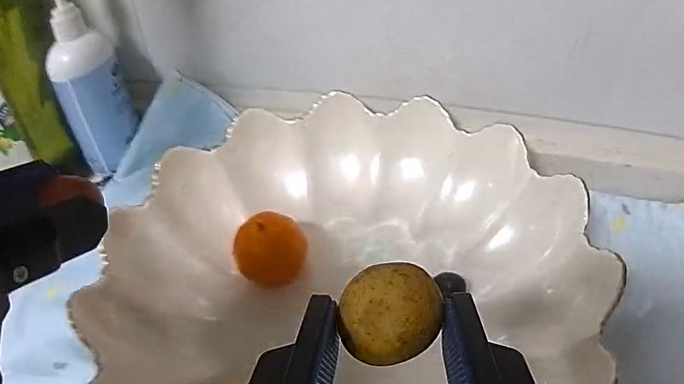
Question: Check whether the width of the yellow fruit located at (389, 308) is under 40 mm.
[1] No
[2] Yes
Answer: 2

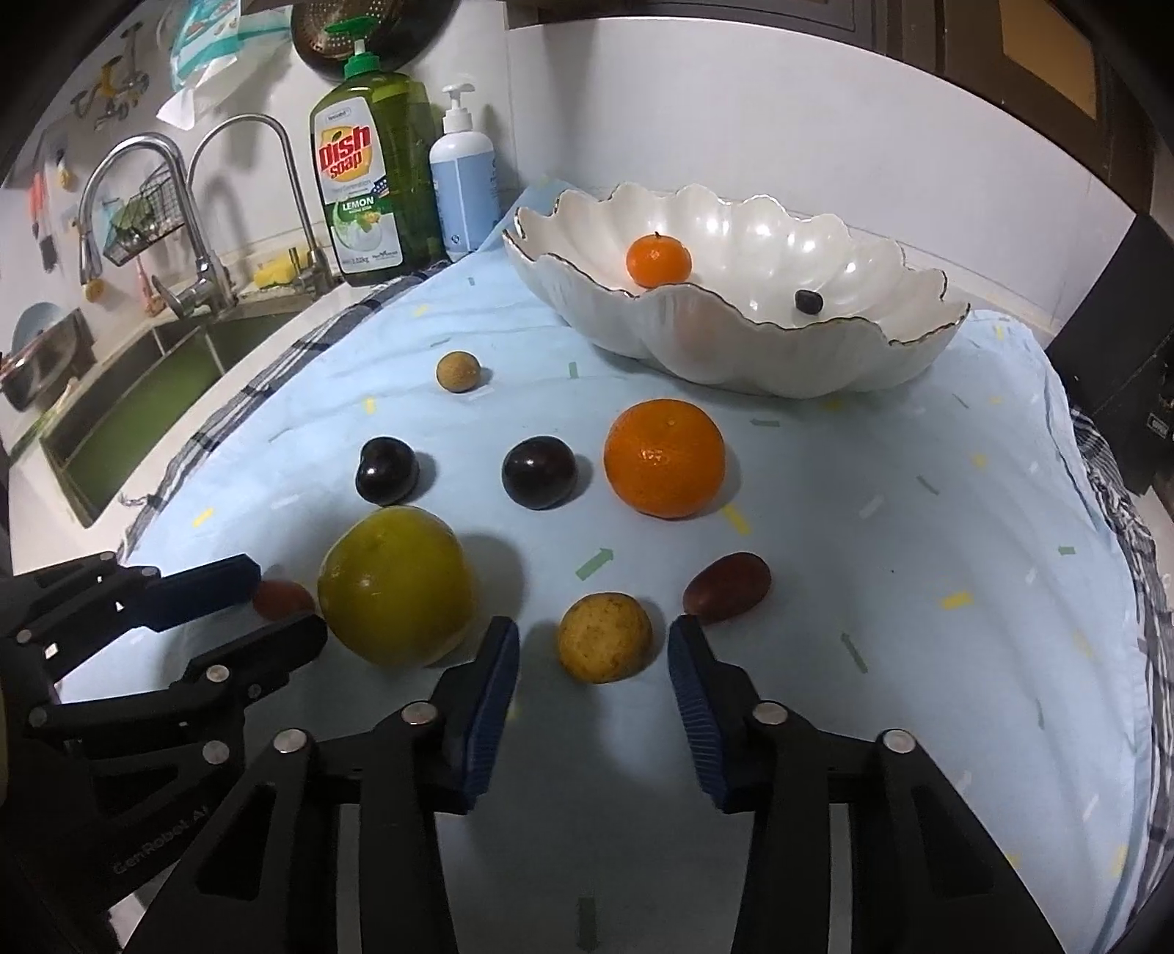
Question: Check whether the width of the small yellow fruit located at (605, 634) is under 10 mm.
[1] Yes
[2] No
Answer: 2

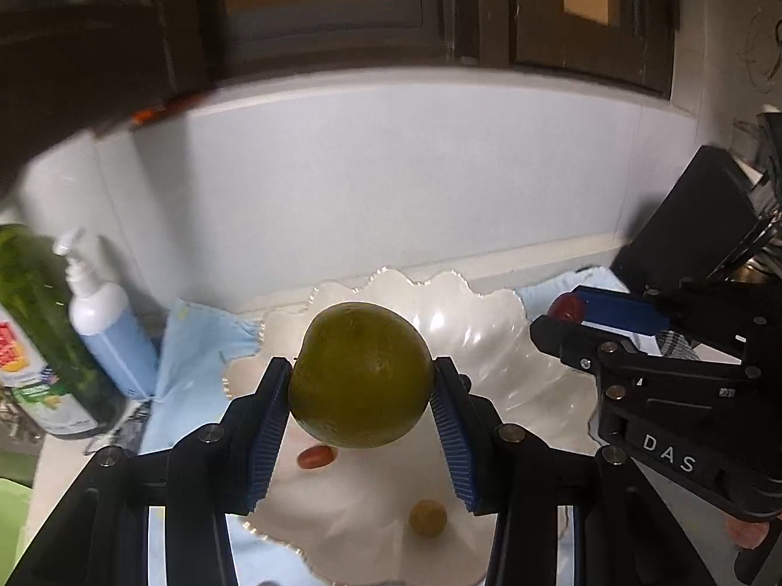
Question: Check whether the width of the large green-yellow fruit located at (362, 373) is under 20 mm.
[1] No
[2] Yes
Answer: 1

